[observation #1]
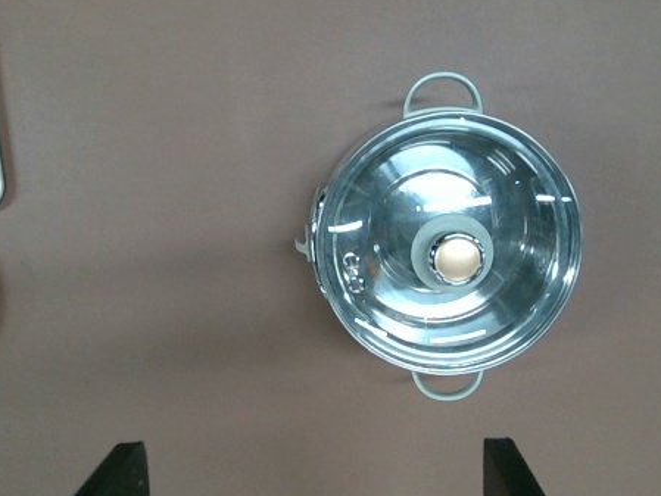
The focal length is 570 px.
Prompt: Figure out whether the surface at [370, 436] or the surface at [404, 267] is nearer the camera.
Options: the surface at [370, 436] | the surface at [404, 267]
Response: the surface at [404, 267]

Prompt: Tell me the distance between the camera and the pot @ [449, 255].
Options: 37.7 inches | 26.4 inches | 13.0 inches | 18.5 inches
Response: 18.5 inches

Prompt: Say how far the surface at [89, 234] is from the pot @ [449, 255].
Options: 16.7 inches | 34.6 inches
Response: 16.7 inches

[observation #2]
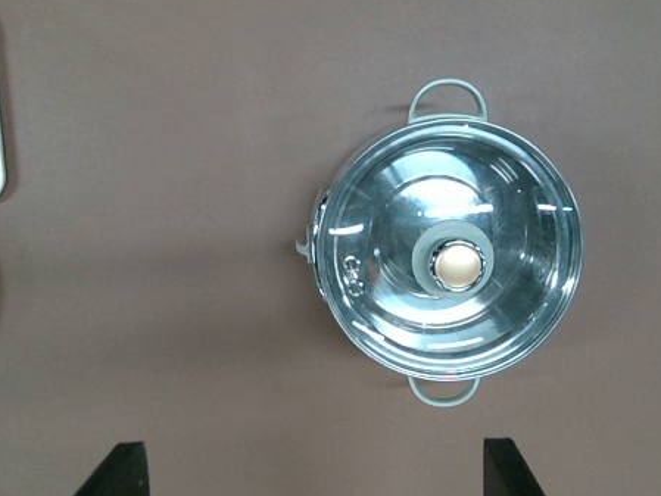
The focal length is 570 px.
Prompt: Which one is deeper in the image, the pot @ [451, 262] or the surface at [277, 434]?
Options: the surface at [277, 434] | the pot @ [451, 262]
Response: the surface at [277, 434]

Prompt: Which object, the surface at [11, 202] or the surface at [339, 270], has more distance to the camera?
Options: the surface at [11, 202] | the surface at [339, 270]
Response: the surface at [11, 202]

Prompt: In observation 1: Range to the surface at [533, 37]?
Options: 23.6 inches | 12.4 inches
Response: 23.6 inches

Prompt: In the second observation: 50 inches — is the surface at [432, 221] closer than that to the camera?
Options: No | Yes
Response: Yes

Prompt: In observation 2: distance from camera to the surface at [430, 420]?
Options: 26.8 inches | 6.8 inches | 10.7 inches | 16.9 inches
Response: 26.8 inches

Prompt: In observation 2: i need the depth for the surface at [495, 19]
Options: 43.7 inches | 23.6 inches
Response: 23.6 inches

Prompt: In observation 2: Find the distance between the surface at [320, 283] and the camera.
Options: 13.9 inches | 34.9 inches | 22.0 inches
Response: 22.0 inches

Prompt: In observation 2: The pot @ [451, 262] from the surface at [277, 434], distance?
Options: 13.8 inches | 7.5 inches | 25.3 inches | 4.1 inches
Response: 13.8 inches

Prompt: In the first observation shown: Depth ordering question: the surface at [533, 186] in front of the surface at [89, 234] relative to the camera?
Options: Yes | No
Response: Yes

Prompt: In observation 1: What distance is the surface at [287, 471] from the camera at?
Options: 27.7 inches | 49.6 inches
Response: 27.7 inches

